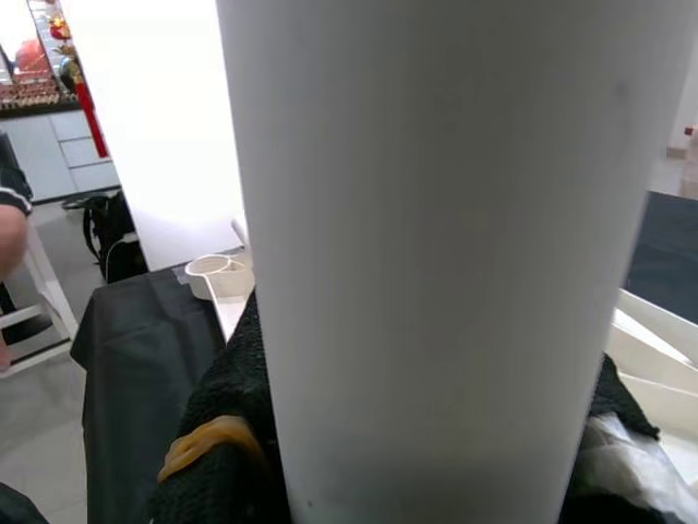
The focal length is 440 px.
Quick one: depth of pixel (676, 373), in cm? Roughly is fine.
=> roughly 30 cm
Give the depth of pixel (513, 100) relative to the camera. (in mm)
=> roughly 44 mm
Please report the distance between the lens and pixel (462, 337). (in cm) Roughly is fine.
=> roughly 5 cm
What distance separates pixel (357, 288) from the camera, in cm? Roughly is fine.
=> roughly 5 cm
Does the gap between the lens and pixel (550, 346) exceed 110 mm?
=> no
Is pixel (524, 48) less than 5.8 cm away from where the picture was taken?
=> yes
